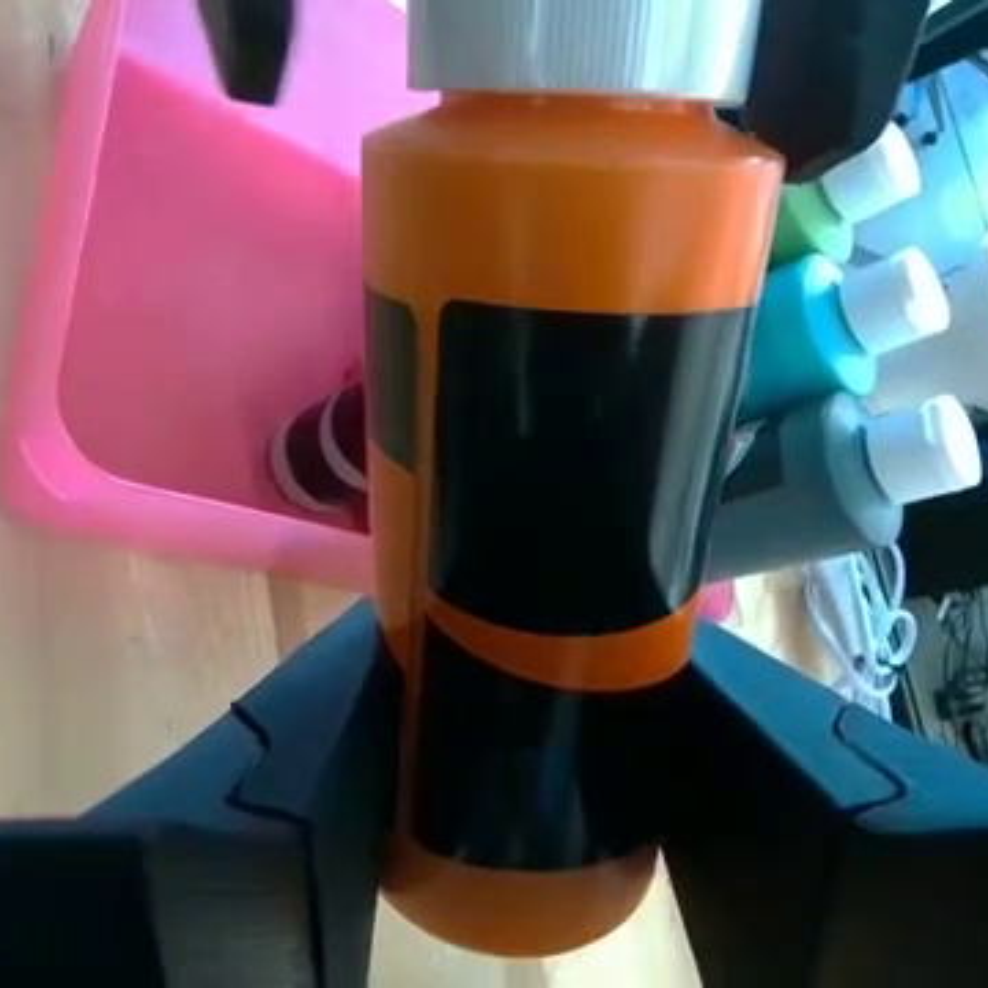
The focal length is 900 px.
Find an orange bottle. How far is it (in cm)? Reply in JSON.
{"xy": [569, 201], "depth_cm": 6.0}
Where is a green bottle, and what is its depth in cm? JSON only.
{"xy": [868, 182], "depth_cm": 28.5}
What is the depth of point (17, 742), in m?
0.22
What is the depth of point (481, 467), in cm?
6.9
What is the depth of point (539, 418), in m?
0.07
